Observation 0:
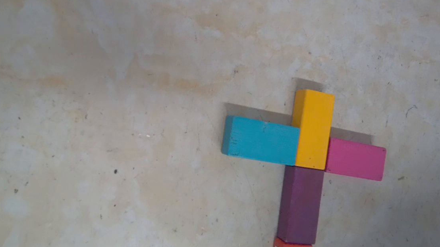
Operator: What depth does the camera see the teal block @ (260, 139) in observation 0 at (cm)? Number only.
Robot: 20.9
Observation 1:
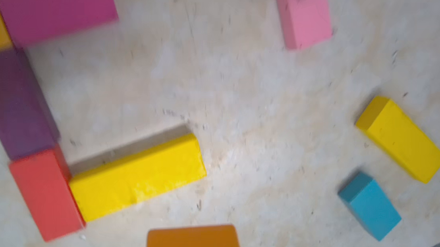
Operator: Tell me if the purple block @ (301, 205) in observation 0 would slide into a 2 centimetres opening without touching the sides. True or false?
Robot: false
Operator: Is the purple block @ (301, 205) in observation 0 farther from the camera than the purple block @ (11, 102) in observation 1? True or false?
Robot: true
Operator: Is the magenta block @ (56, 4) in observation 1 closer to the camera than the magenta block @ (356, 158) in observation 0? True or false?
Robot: true
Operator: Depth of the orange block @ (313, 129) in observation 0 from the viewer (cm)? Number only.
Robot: 21.9
